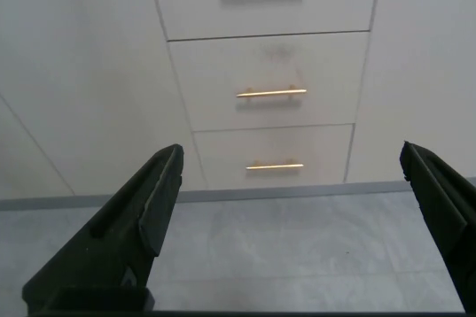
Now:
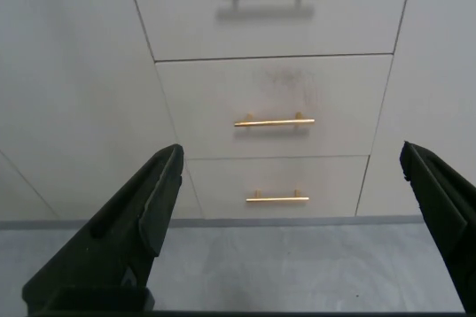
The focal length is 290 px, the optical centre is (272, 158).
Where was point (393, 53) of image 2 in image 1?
[369, 30]
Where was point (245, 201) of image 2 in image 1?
[246, 170]
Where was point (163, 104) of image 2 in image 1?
[175, 78]
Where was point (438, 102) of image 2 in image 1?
[410, 73]
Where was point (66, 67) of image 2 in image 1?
[92, 46]
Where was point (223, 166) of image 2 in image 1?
[226, 137]
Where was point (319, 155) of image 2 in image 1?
[310, 125]
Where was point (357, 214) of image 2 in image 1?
[346, 181]
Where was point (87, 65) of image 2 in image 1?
[110, 44]
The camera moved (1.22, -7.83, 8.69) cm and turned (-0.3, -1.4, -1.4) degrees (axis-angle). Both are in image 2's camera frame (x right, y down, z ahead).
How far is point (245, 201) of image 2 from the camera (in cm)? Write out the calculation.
Same point in image 1: (246, 170)
Lens distortion: small
With the camera's turn undone = (246, 170) rotated by (0.3, 1.4, 1.4) degrees = (253, 168)
Disparity in y = 168 - 201 = -33 px
Pixels from centre = 168 - 158 = 10 px
Depth = (focal length * move down - pixels from centre * move ahead) / disparity = (290 * (-7.83) - 10 * 8.69) / (-33) = (-2270.7 - 86.9) / (-33) = -2357.6 / (-33) = 71.4 cm
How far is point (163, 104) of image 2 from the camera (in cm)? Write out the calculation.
Same point in image 1: (175, 78)
Lens distortion: small
With the camera's turn undone = (175, 78) rotated by (0.3, 1.4, 1.4) degrees = (185, 75)
Disparity in y = 75 - 104 = -29 px
Pixels from centre = 75 - 158 = -83 px
Depth = (focal length * move down - pixels from centre * move ahead) / disparity = (290 * (-7.83) - (-83) * 8.69) / (-29) = (-2270.7 - (-721.27)) / (-29) = -1549.43 / (-29) = 53.4 cm
